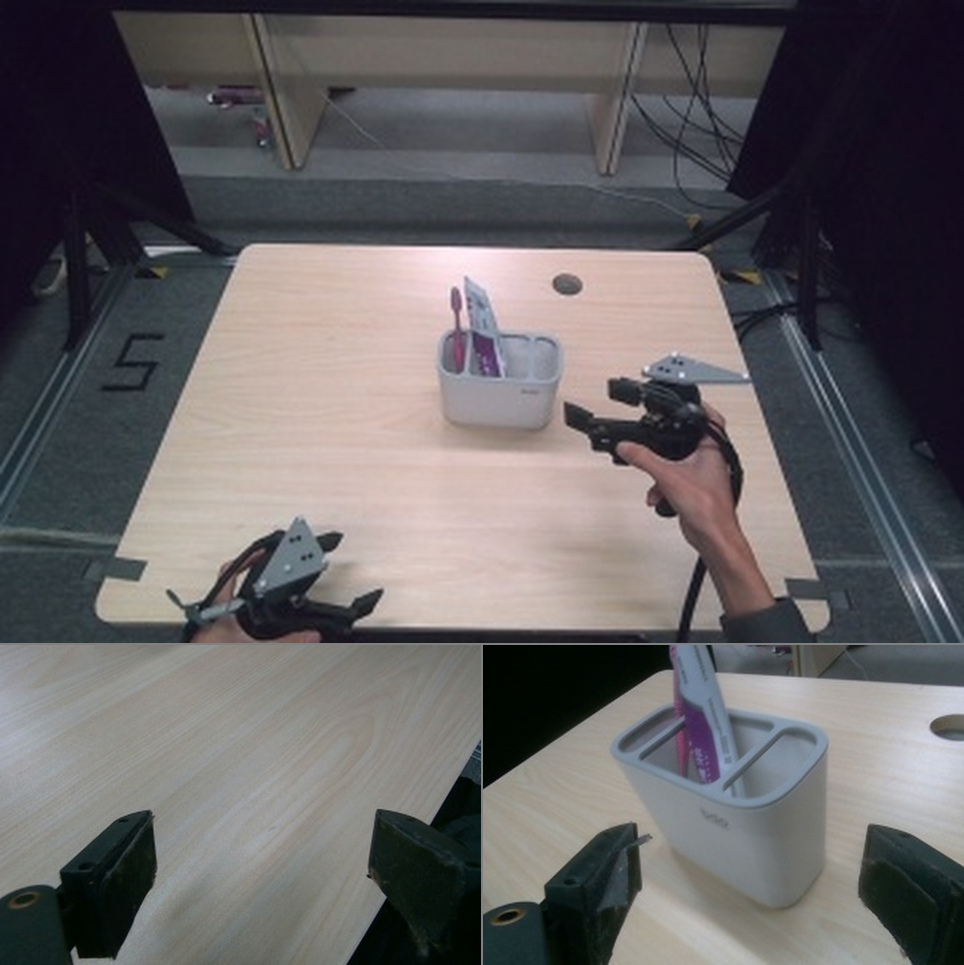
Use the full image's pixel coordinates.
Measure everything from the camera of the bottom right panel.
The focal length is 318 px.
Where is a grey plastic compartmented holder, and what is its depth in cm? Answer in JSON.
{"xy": [733, 801], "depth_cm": 15.7}
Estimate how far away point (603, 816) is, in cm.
36.4
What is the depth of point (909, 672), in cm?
160.5
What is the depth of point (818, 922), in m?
0.22
